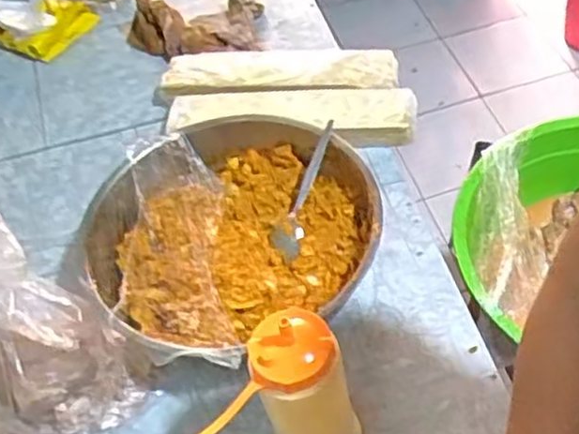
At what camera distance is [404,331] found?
0.709 m

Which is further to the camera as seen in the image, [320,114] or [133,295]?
[320,114]

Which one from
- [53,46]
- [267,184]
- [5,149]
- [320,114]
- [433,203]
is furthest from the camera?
[433,203]

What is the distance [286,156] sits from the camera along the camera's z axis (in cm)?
80.2

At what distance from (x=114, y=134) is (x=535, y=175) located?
1.929 ft

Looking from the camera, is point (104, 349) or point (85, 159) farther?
point (85, 159)

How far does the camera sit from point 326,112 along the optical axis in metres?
0.872

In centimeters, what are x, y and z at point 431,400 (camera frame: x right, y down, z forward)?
(13.7, 17.7, 65.2)

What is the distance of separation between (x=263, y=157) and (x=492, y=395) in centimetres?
36.6

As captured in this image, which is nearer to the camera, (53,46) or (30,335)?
(30,335)

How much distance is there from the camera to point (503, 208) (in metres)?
0.907

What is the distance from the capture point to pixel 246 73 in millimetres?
932

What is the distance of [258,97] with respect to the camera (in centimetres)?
90.3

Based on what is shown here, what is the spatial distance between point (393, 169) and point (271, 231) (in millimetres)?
199

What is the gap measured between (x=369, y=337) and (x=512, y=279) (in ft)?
0.853

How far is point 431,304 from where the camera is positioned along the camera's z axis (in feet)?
2.356

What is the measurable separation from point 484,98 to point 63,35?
1.287 m

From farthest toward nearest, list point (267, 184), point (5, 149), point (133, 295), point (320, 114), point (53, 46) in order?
point (53, 46)
point (5, 149)
point (320, 114)
point (267, 184)
point (133, 295)

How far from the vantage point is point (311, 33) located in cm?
102.8

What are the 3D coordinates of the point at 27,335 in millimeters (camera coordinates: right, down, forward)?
(-240, 112, 696)

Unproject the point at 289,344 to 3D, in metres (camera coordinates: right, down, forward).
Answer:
(0.001, 0.089, 0.490)

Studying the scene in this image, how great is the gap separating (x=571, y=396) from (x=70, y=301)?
1.547ft

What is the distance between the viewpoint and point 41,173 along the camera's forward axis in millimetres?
916
